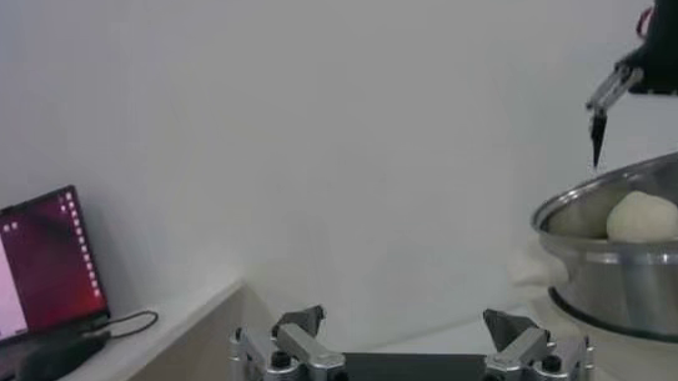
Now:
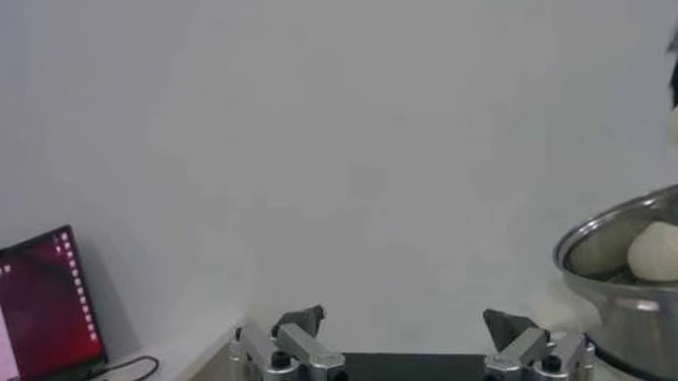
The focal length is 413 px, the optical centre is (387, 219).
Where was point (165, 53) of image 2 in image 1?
[167, 15]
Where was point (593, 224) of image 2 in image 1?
[574, 193]
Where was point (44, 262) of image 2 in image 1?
[49, 221]
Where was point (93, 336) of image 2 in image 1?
[96, 292]
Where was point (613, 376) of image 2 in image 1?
[580, 327]
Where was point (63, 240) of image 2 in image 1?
[67, 199]
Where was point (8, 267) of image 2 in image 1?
[15, 224]
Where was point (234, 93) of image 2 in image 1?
[234, 58]
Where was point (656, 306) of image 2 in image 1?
[621, 259]
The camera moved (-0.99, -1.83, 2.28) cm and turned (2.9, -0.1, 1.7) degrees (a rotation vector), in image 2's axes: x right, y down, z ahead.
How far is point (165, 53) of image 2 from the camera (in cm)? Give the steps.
Match in image 1: (167, 15)
Lens distortion: small
Without the rotation = (167, 15) rotated by (-2.9, 0.1, -1.7) degrees = (167, 47)
Disparity in y = 47 - 53 = -6 px, too small to triangulate
Depth by eye ≈ 70.3 cm
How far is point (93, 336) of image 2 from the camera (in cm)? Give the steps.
Match in image 1: (96, 292)
Lens distortion: small
Without the rotation = (96, 292) rotated by (-2.9, 0.1, -1.7) degrees = (97, 322)
Disparity in y = 322 - 336 = -14 px
Pixels from centre = 322 - 219 = 103 px
Depth = (focal length · move down - pixels from centre · move ahead) / disparity = (413 · (-1.83) - 103 · 2.28) / (-14) = (-755.79 - 234.84) / (-14) = -990.63 / (-14) = 70.8 cm
